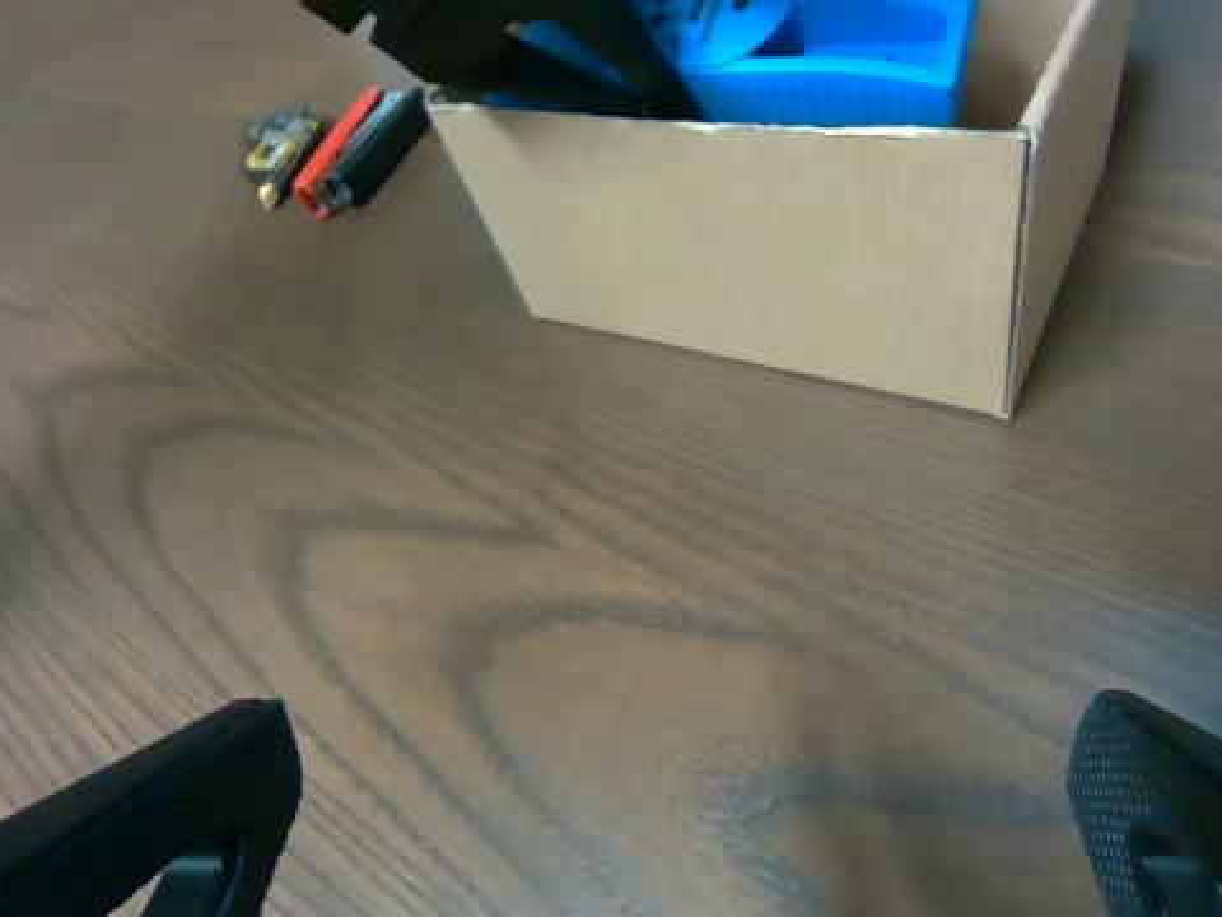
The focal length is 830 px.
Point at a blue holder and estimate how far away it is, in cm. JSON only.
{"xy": [787, 62], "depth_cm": 21.6}
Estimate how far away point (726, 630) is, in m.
0.24
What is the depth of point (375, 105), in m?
0.47
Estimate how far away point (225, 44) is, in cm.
66.5
